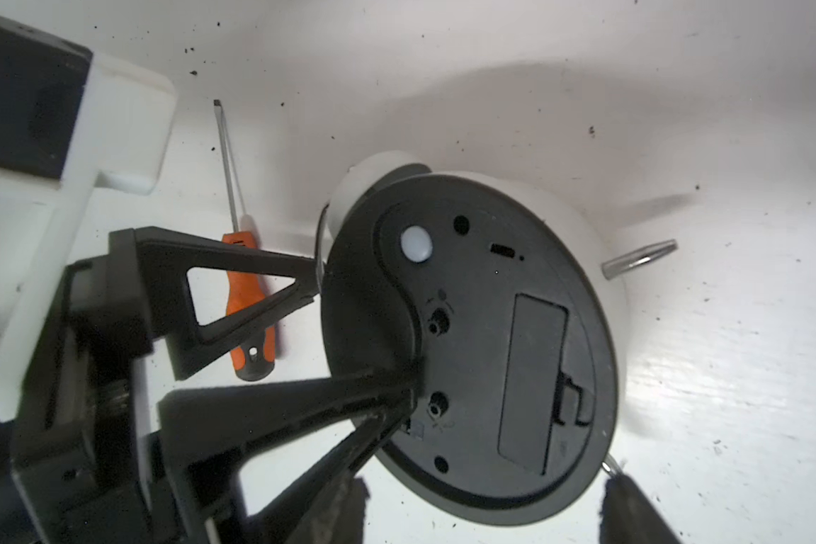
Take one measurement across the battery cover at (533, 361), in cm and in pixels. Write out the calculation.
Actual size ≈ 5.4 cm
Opposite edges: (519, 465), (542, 300)
Size in pixels = √((542 − 519)² + (465 − 300)²) = 167 px
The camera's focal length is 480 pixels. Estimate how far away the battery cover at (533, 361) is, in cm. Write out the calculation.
Depth = focal length × actual size ÷ size in pixels = 480 × 5.4 ÷ 167 = 15.5 cm
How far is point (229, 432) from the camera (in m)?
0.132
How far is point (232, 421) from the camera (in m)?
0.134
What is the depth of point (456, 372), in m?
0.163
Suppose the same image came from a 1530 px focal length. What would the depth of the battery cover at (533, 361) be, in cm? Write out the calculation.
Depth = focal length × actual size ÷ size in pixels = 1530 × 5.4 ÷ 167 = 49.5 cm
